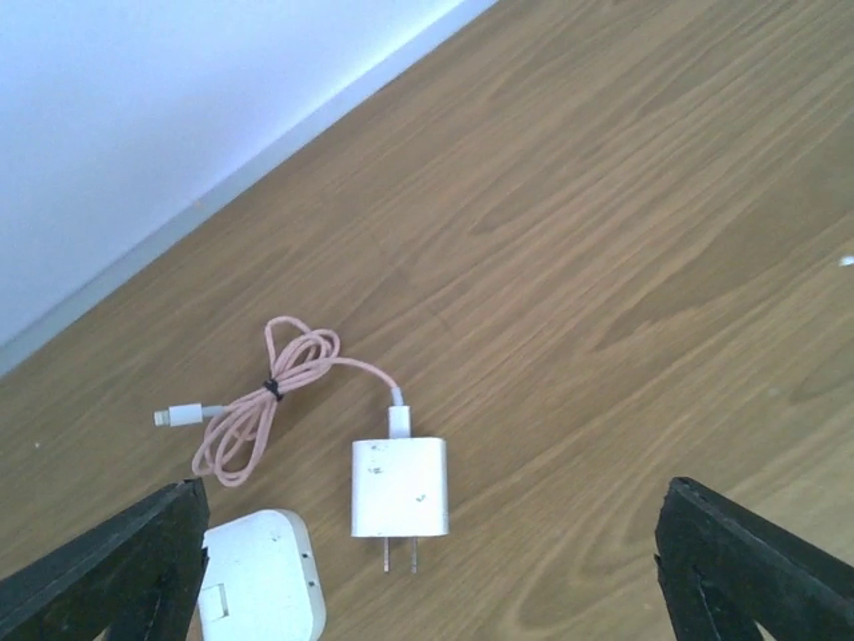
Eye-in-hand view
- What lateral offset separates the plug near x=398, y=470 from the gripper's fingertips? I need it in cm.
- About 1.3 centimeters left.
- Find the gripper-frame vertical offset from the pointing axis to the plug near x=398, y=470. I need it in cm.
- It's 8.6 centimeters down.
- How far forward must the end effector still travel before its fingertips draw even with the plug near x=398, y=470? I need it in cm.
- Estimated 11.1 centimeters.
